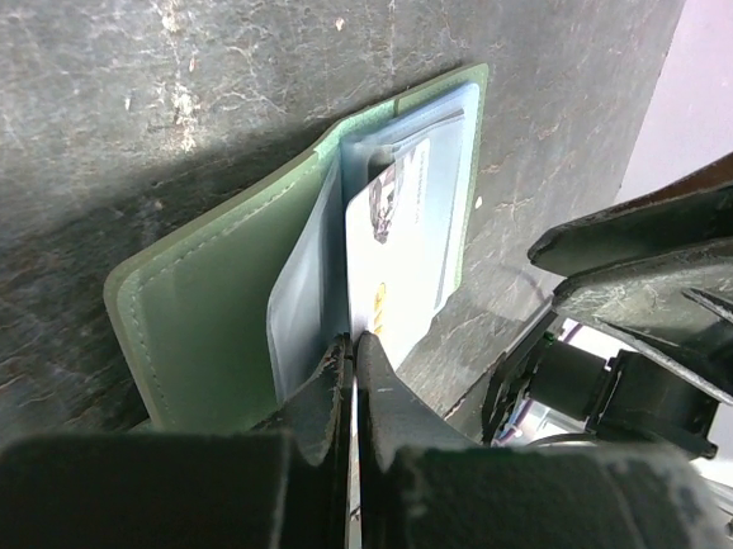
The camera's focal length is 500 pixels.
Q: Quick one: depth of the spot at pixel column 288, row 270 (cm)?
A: The spot at pixel column 288, row 270 sits about 12.6 cm away.
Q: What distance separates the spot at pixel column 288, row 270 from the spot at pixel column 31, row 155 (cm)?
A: They're about 6.2 cm apart.
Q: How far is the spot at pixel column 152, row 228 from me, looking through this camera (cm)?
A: About 9.9 cm from the camera.
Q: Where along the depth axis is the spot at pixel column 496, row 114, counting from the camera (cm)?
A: The spot at pixel column 496, row 114 sits about 22.1 cm away.
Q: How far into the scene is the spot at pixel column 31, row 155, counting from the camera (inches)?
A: Estimated at 3.0 in.
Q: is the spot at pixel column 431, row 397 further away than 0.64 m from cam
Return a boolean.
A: false
